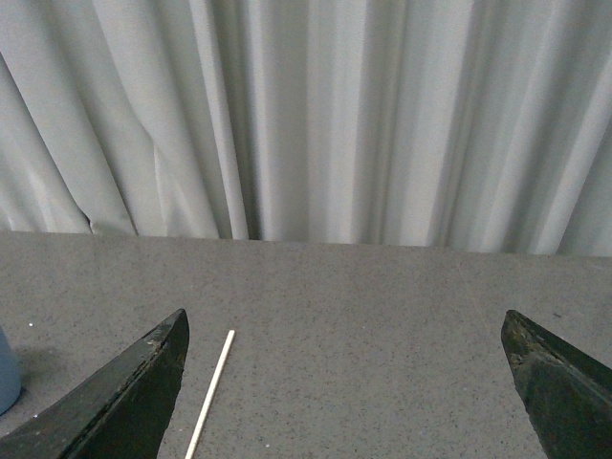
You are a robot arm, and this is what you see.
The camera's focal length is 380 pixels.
what is distance between the spot at (x=588, y=439) and the spot at (x=448, y=56)
I need it in m.
=> Somewhere around 0.540 m.
what is distance between the spot at (x=498, y=43) and the spot at (x=204, y=75)
I need it in m.
=> Somewhere around 0.421 m.
what is distance between the spot at (x=439, y=372) and the spot at (x=303, y=162)
I need it in m.
=> Somewhere around 0.392 m.
what is distance of the spot at (x=219, y=368) to the camera
I need it in m.
=> The camera is 0.436 m from the spot at (x=219, y=368).
